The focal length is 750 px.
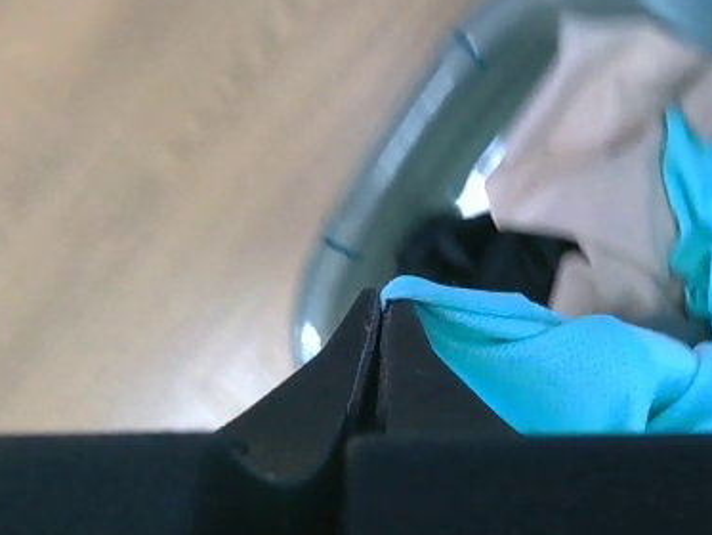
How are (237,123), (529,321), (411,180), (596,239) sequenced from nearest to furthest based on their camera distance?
(529,321) → (596,239) → (411,180) → (237,123)

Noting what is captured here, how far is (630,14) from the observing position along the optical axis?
32.2 cm

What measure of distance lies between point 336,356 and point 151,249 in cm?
32.3

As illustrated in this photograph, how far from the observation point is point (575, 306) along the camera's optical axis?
0.998 feet

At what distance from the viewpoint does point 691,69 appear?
30.0 cm

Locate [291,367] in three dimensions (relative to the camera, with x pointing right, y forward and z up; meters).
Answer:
(-0.034, 0.406, -0.052)

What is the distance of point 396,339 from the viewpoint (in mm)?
117

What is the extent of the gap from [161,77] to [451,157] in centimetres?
16.7

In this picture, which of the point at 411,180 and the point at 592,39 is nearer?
the point at 592,39

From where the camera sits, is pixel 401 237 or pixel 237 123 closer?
pixel 401 237

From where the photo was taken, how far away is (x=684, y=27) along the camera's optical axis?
315 mm

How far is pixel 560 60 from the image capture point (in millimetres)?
305

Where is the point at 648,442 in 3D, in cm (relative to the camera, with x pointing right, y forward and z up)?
(1.3, 3.4, -0.8)

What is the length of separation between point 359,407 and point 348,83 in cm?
31.8

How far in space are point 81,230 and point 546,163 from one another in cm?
25.6

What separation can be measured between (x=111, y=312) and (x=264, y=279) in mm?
87

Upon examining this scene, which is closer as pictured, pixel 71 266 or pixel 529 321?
pixel 529 321

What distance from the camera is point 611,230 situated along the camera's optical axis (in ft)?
0.98

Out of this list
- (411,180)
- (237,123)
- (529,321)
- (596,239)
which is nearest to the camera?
(529,321)

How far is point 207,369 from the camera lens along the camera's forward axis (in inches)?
16.27

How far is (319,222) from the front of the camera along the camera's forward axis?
1.305ft

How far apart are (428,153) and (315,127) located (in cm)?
8.1

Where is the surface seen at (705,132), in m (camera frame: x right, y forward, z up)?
(0.144, 0.295, 0.055)
